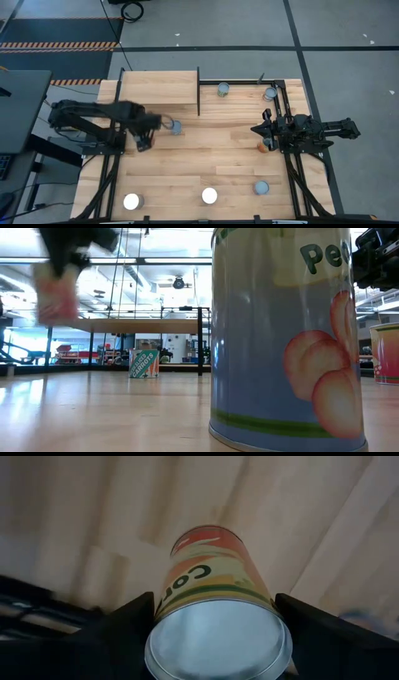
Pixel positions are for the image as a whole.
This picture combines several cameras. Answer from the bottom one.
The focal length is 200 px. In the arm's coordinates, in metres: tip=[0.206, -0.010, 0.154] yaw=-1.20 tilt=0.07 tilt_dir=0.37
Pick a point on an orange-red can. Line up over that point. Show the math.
Orange-red can: pixel (212, 574)
Spot straight below the gripper: (219, 605)
Gap right in the image ≈ -0.004 m
Gap up in the image ≈ 0.021 m
Image right, in the arm's axes = (cos(yaw), sin(yaw)) = (cos(-1.20), sin(-1.20)) = (0.362, -0.932)
Image up, in the arm's axes = (-sin(yaw), cos(yaw)) = (0.932, 0.362)
Move = gap right × image right + gap up × image up = -0.004 × (0.362, -0.932) + 0.021 × (0.932, 0.362) = (0.018, 0.011) m
New position = tip + move = (0.206, -0.010) + (0.018, 0.011) = (0.224, 0.001) m
Distance to move = √(0.018² + 0.011²) = 0.021 m
Lined up to begin with (within 0.02 m)? 0.021 ≥ 0.02, so no
